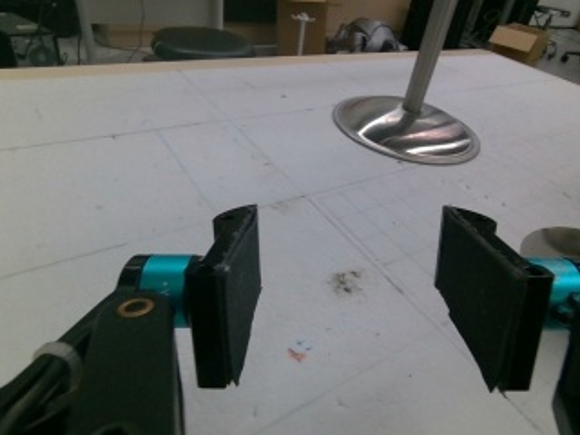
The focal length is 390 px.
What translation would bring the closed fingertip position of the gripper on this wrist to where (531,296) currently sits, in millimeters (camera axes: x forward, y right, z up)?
(-47, 26, -6)

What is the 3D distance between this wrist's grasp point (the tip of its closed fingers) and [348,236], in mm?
139

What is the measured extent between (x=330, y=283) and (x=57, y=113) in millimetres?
274

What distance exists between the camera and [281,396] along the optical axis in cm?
16.4

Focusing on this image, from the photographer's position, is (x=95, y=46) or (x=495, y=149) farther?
(x=95, y=46)

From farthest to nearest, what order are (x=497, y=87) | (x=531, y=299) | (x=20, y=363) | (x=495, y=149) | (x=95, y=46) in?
(x=95, y=46) > (x=497, y=87) > (x=495, y=149) > (x=20, y=363) > (x=531, y=299)

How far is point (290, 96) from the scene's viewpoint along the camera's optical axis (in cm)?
42.2

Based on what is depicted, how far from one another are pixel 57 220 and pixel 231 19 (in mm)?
2455

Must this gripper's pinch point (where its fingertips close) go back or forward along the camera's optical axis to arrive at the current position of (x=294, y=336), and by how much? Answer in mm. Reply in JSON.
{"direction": "forward", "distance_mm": 75}

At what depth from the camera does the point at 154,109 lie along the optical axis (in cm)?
36.0

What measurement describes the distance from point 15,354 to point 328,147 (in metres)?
0.26

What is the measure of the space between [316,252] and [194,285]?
0.546 ft

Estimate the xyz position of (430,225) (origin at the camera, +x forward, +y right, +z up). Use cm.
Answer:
(26.9, 9.8, -0.6)

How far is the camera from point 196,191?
0.27 metres

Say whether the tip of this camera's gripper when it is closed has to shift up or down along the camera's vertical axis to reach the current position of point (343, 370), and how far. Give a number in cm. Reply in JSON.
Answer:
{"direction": "down", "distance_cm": 6.1}

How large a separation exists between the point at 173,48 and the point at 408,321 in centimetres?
116.3

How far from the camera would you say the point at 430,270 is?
233 mm

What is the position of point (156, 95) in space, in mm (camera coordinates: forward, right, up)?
(386, -128, 118)

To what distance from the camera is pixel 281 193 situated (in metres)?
0.28

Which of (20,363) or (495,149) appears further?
(495,149)

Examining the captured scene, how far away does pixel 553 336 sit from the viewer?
0.665ft

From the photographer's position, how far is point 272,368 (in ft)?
0.57

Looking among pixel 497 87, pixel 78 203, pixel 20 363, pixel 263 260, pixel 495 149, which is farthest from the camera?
pixel 497 87

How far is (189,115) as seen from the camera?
14.15 inches

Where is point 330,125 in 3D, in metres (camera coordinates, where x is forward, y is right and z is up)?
(0.377, 0.040, 0.088)

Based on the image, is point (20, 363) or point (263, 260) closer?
point (20, 363)

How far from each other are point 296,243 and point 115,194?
4.76 inches
